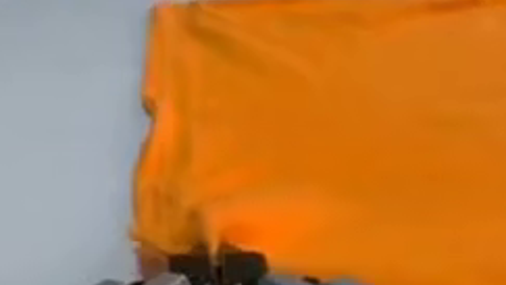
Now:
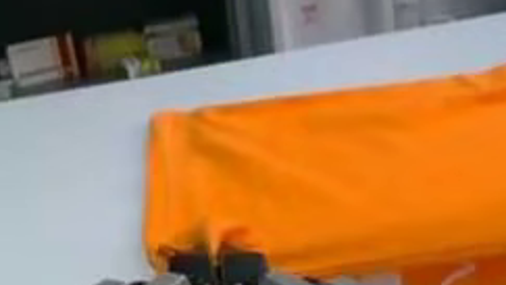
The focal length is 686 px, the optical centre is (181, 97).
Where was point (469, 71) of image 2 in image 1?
out of view
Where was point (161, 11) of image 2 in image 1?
out of view
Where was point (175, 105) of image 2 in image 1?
out of view
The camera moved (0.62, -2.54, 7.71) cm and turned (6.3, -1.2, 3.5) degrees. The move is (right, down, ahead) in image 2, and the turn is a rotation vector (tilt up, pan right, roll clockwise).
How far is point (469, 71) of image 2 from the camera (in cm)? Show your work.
Same point in image 1: out of view, so can't triangulate
Depth by eye ≈ 53.3 cm
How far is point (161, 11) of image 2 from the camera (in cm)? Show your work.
Same point in image 1: out of view, so can't triangulate
Depth by eye ≈ 195.0 cm
